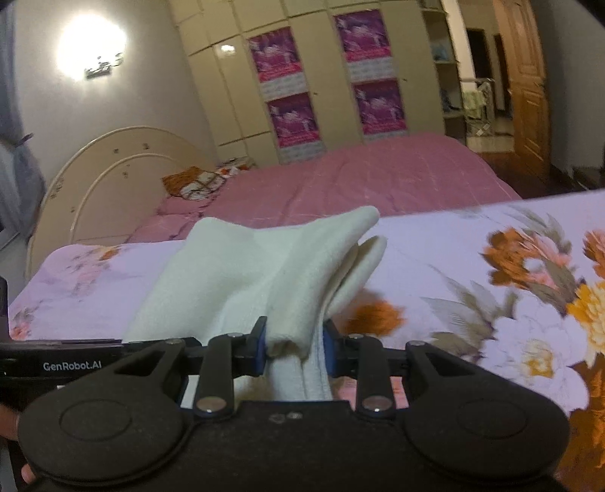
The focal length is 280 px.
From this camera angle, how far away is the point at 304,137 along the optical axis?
2.323 m

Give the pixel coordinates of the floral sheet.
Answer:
[492, 295]

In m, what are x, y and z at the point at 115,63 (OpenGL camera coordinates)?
(-1.187, 1.283, -1.216)

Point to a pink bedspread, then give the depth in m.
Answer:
(359, 182), 1.217 m

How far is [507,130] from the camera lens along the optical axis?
3.125 m

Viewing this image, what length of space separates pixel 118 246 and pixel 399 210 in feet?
2.825

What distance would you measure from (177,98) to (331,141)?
4.508ft

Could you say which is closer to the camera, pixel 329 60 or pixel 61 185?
pixel 61 185

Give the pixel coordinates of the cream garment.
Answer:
(265, 273)

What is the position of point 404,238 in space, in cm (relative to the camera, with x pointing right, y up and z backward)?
(14.1, 2.9, -35.5)

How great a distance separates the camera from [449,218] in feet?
1.185

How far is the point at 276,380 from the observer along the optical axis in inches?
4.94

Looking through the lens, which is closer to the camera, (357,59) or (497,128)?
(357,59)

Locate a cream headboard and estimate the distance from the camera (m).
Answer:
(114, 170), 1.321 m

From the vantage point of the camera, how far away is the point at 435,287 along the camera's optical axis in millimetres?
271

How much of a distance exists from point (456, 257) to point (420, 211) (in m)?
0.651

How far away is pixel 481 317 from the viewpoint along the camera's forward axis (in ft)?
0.728

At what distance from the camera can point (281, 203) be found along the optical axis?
1.333m

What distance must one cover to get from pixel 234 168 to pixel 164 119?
75.2 cm

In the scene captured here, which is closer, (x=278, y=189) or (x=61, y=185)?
(x=61, y=185)

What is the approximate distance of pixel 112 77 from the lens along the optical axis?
1.250 meters
